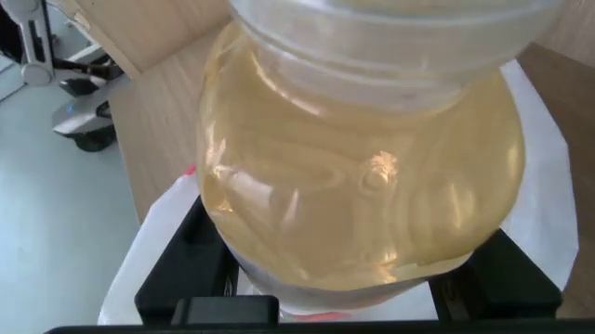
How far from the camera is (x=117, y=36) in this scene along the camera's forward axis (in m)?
0.477

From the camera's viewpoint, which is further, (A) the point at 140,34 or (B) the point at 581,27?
(A) the point at 140,34

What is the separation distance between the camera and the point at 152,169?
349 mm

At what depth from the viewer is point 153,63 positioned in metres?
0.488

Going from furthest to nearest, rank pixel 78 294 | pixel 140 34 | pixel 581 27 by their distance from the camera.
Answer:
pixel 78 294
pixel 140 34
pixel 581 27

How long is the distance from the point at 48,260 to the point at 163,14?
1.320 meters

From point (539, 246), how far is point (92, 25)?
60.5cm

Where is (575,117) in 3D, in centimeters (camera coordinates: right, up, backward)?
(24.3, 4.2, -26.3)

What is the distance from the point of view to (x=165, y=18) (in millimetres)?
487

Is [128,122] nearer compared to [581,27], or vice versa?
[581,27]

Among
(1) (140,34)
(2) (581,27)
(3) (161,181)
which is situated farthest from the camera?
(1) (140,34)

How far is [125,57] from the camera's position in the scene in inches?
19.57

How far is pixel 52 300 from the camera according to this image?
116.8cm

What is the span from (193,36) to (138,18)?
85mm

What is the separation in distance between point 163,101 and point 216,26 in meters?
0.178

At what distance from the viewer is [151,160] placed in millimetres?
358

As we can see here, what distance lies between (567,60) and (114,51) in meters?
0.592

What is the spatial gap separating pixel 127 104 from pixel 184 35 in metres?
0.162

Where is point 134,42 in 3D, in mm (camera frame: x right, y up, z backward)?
(-265, 201, -492)

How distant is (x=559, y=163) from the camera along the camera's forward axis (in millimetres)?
240

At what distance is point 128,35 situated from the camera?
48.3 centimetres

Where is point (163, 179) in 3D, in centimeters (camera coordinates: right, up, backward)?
(-14.9, -1.6, -33.7)
